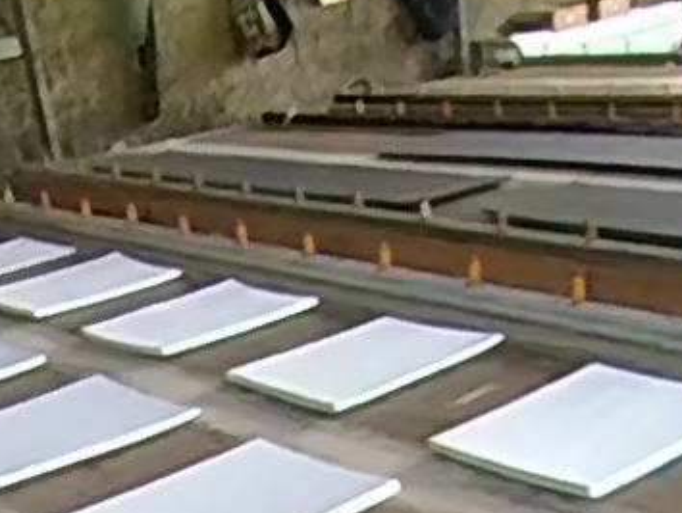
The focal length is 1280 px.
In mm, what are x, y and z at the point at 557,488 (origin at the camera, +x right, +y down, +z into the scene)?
(202, 217, 1175)

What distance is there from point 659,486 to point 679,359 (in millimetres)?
348

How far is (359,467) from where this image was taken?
49.18 inches

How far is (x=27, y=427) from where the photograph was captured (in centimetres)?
147.0

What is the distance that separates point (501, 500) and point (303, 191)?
64.01 inches

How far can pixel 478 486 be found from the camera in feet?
3.857

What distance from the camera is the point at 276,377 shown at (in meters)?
1.581

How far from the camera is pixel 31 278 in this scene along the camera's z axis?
2293mm

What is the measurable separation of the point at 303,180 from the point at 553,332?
127.3 cm

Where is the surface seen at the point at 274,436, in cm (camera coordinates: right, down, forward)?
(-7.1, 19.3, 135.5)

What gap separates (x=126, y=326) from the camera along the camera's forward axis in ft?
6.043

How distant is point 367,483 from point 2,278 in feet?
4.215

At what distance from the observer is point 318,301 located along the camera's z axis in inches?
72.74

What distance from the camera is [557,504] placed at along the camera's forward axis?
3.725 ft

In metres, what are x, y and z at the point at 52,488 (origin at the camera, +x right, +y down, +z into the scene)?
(-0.293, 0.236, 1.284)

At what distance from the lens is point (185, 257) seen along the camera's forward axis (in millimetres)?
2124
